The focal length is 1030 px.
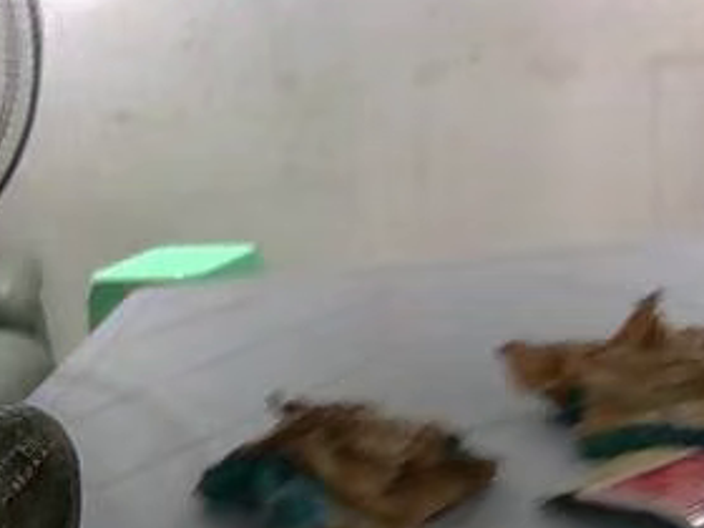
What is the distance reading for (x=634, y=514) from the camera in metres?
0.441

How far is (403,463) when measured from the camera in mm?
468

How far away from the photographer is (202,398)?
0.673m

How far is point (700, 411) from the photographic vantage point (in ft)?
1.657

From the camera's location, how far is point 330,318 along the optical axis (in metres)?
0.837

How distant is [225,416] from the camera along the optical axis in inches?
24.79

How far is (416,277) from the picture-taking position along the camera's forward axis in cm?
91.9

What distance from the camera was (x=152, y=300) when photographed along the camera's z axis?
93.3cm
